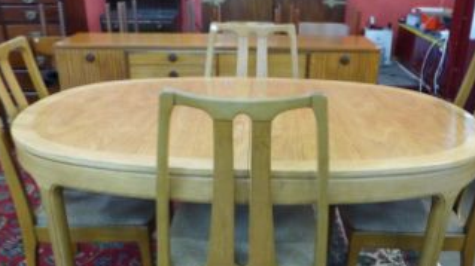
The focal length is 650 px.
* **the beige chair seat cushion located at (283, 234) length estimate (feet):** 1.5
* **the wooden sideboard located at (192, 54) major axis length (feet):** 5.6
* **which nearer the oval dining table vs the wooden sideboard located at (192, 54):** oval dining table
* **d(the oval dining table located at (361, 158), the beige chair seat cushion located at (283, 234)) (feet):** 1.2
